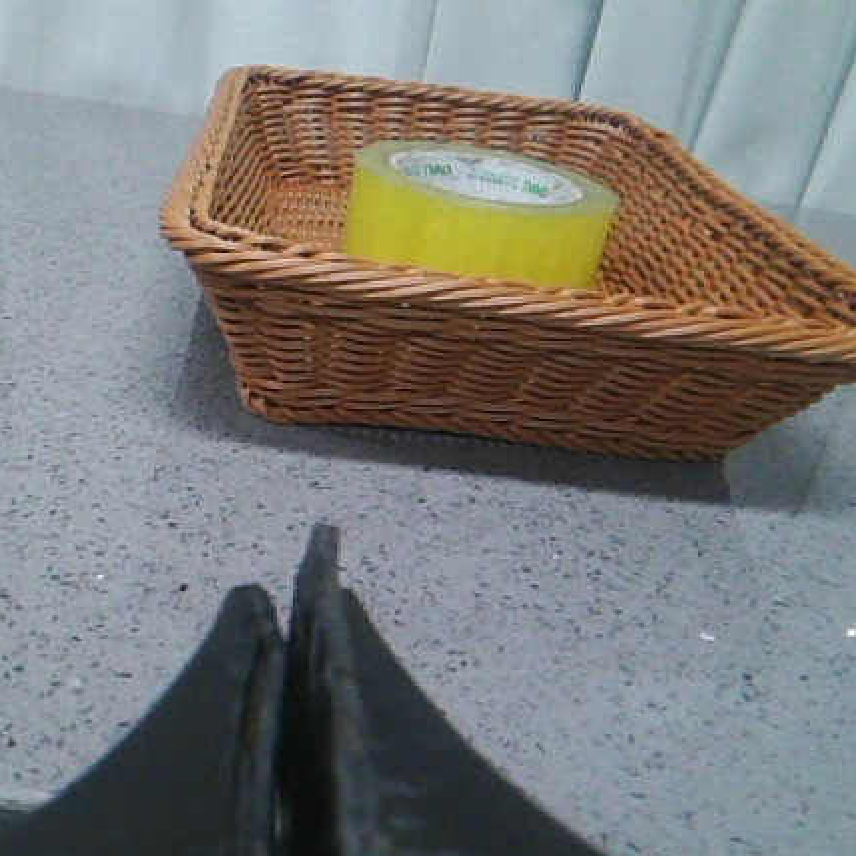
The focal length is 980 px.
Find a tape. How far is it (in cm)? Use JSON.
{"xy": [455, 208], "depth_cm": 37.1}
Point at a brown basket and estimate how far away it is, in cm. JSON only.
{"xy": [723, 324], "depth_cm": 28.3}
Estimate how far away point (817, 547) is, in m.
0.310
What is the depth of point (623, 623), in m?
0.262
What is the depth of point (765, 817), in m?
0.209
